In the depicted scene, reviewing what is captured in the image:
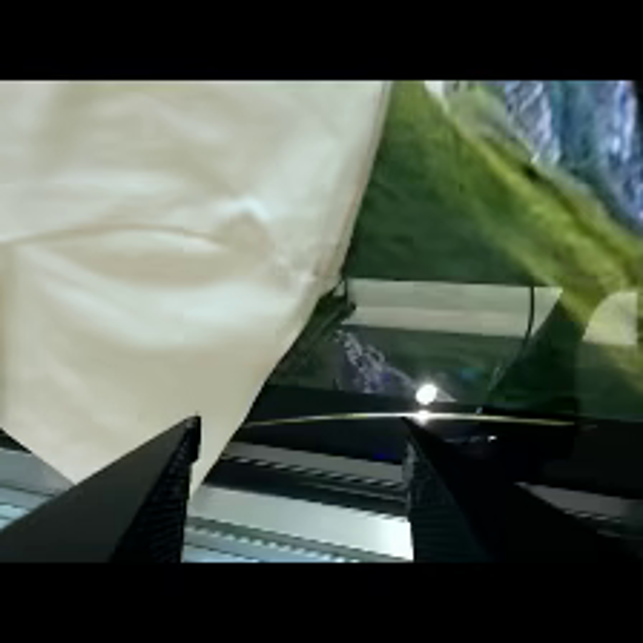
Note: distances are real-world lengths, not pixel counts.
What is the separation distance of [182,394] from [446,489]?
24.2cm

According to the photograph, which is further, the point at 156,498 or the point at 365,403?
the point at 365,403

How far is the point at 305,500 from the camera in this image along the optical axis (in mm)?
365

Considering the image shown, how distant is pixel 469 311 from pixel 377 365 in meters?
0.05

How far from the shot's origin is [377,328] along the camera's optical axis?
0.30 m

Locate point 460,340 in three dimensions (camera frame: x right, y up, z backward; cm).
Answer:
(8.0, 0.7, -29.1)

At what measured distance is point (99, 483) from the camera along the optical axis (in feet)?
0.41

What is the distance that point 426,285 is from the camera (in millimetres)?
287

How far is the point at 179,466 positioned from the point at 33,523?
4.4 cm

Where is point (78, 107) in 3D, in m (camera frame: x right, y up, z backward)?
(-0.094, 0.117, -0.310)

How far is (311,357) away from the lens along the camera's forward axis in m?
0.33

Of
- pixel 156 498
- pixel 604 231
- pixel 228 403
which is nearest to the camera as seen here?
pixel 156 498

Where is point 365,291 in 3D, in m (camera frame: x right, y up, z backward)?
(0.039, 0.030, -0.299)

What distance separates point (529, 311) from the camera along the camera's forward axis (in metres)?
0.28

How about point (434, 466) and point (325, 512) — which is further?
point (325, 512)

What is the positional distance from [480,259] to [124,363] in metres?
0.20

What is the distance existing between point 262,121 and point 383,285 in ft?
0.29

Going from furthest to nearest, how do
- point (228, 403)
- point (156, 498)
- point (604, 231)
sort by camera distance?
point (228, 403)
point (604, 231)
point (156, 498)

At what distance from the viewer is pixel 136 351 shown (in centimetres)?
35.5

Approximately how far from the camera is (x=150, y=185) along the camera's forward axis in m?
0.31

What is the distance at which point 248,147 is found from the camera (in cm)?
28.8

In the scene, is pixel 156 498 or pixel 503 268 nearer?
pixel 156 498

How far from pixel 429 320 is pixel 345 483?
106mm
